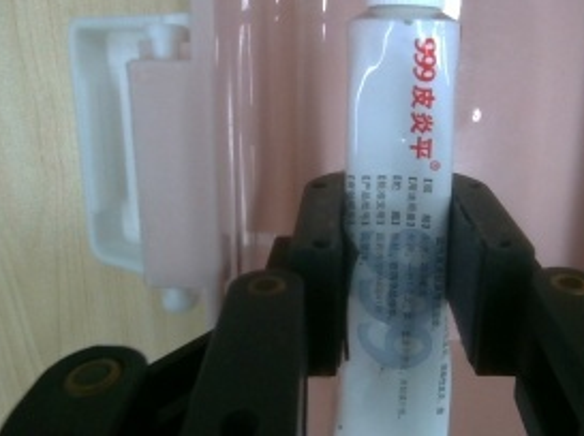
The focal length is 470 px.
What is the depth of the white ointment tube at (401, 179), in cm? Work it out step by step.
Real size ≈ 2.0 cm
Endpoints: (346, 177), (451, 181)
Apparent size = √((451 − 346)² + (181 − 177)²) = 105 px
Distance = focal length × real size / apparent size = 470 × 2.0 / 105 = 9.0 cm
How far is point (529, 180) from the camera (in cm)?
19.8
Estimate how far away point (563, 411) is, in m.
0.062
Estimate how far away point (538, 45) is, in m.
0.183
